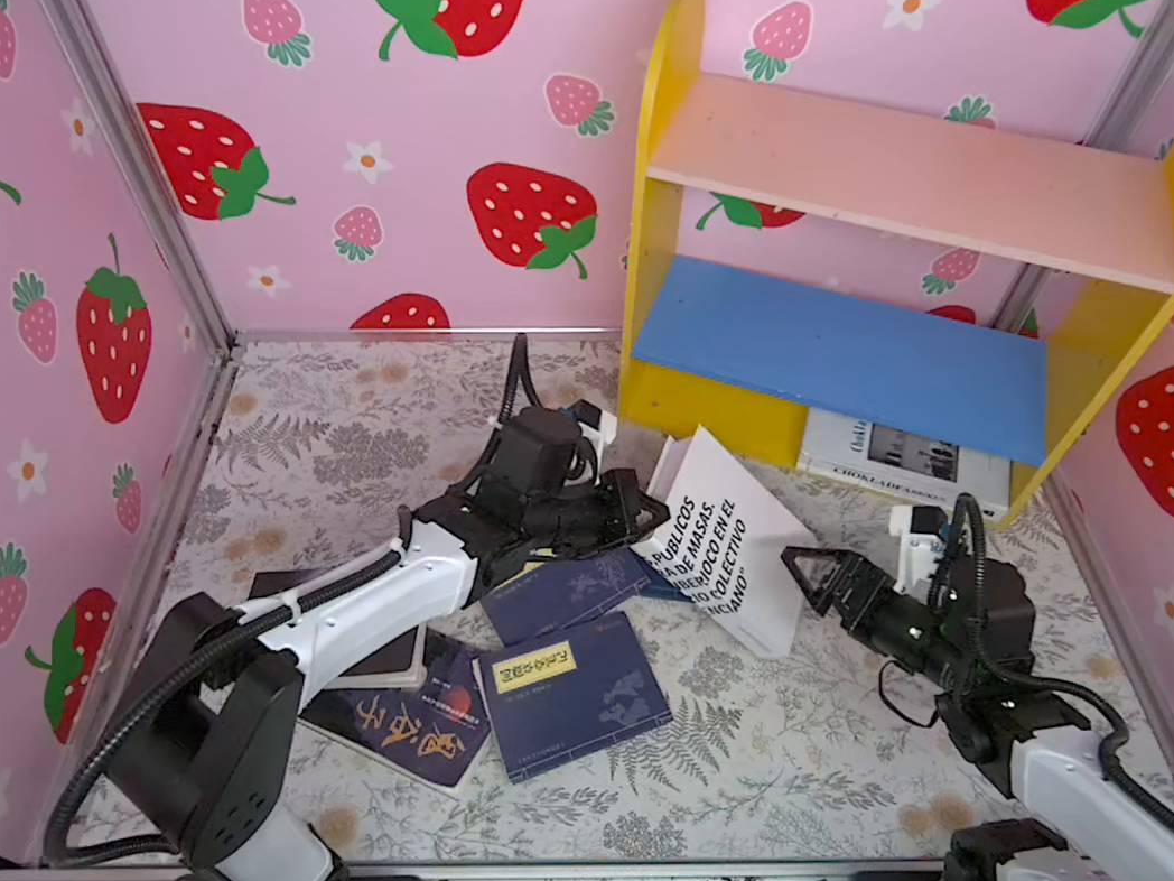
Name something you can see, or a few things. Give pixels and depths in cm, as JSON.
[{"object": "yellow pink blue bookshelf", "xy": [730, 352], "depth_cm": 103.8}, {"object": "dark book orange calligraphy", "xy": [443, 726], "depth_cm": 85.7}]
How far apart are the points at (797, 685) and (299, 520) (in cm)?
63.2
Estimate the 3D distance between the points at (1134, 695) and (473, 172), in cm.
99.2
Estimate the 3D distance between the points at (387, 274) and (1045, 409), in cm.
88.5
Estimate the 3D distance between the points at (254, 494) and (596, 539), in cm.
53.3
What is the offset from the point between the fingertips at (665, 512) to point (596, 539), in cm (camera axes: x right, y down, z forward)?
-7.3, 1.5, -8.0
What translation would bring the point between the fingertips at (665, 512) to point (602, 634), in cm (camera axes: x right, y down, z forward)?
-6.1, 14.9, 9.2
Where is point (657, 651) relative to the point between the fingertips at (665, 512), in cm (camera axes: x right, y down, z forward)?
0.1, 16.8, 9.2
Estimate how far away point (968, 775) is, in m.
0.840
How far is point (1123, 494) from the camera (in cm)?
96.5
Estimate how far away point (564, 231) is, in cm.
114.9
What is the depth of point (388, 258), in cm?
117.5
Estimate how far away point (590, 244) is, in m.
1.157
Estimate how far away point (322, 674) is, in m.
0.506
